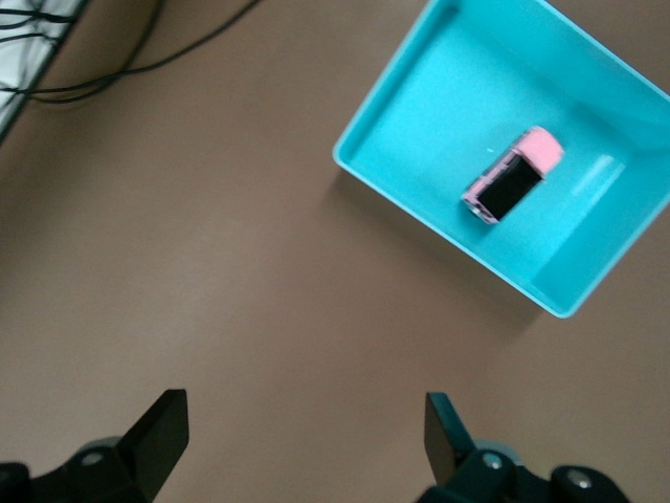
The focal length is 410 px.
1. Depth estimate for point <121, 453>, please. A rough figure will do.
113 millimeters
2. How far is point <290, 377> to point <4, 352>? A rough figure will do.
431 millimeters
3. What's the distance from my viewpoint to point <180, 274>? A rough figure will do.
564 millimeters
